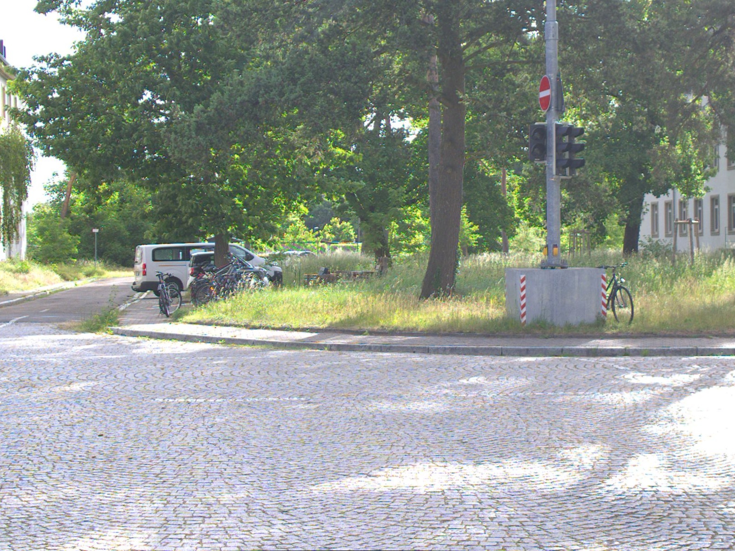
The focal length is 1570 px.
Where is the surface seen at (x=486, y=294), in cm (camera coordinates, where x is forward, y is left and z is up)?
(3350, -253, -41)

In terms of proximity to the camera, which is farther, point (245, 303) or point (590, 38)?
point (245, 303)

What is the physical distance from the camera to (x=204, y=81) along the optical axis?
43806mm

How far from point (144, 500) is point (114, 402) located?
645cm

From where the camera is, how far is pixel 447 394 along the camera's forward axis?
16471 millimetres

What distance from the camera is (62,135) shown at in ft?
149

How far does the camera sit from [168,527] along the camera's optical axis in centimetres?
864

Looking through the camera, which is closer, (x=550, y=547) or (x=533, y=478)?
(x=550, y=547)

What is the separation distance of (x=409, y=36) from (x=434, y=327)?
7447 mm

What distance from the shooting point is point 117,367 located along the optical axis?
66.0ft

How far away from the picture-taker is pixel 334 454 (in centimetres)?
1178

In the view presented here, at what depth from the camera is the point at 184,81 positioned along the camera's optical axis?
42.5 m

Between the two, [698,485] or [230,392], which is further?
[230,392]

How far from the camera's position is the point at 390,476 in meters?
10.5

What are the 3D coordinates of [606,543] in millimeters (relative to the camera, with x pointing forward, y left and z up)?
(8204, -1242, -1384)

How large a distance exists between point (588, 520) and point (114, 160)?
1425 inches

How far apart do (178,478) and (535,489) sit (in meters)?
2.34

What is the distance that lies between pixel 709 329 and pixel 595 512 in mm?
16344

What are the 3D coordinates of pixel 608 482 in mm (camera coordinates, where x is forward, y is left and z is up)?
(10335, -1577, -1344)

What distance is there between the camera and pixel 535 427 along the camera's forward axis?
13562mm

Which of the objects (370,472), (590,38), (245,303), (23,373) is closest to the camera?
(370,472)

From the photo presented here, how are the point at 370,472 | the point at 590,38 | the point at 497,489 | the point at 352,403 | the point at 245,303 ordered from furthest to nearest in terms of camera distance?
the point at 245,303
the point at 590,38
the point at 352,403
the point at 370,472
the point at 497,489

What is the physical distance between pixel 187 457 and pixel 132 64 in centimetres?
3238
